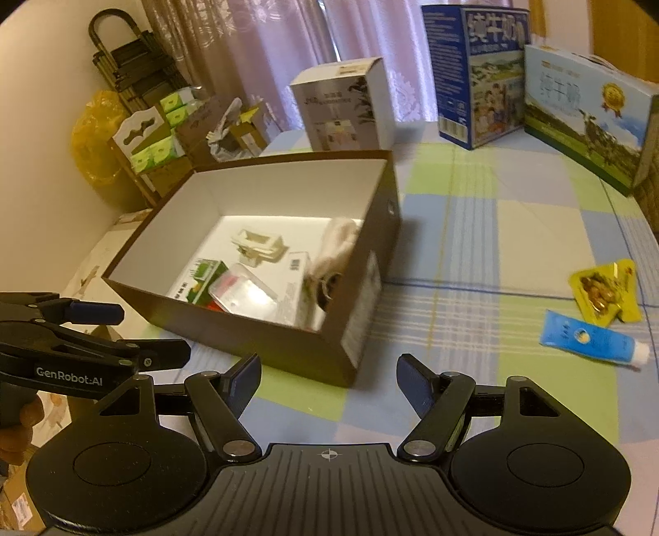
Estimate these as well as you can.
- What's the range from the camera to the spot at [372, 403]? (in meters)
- ~0.272 m
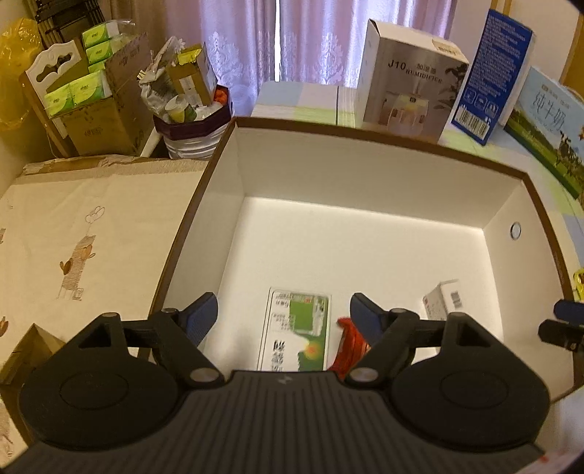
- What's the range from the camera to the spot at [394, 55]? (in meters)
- ~0.267 m
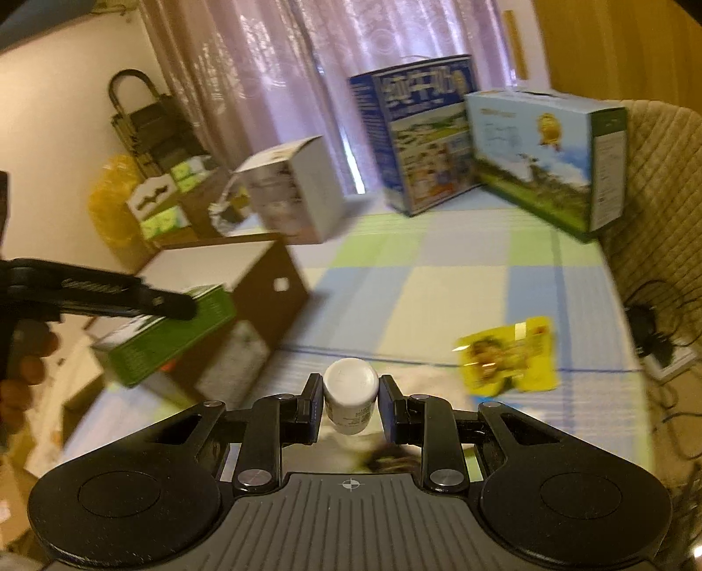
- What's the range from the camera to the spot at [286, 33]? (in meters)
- ~1.114 m
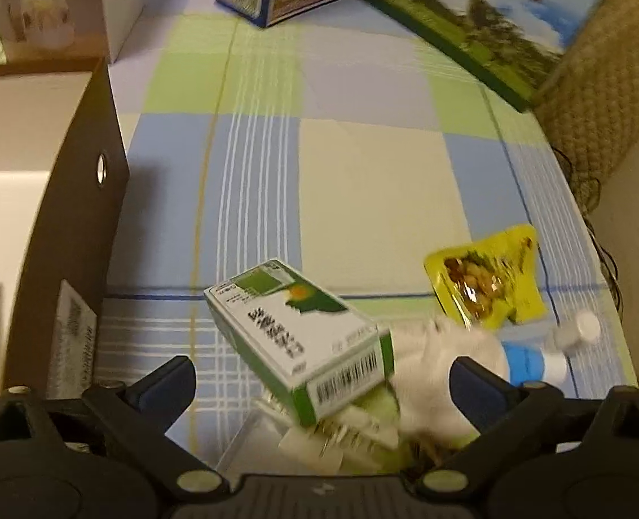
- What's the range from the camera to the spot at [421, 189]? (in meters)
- ~0.346 m
